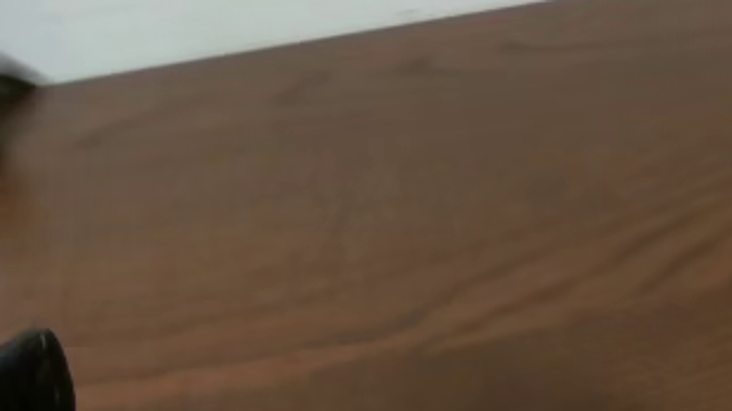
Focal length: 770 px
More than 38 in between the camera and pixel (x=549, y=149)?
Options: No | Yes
No
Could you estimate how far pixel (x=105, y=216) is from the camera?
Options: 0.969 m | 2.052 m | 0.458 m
0.458 m
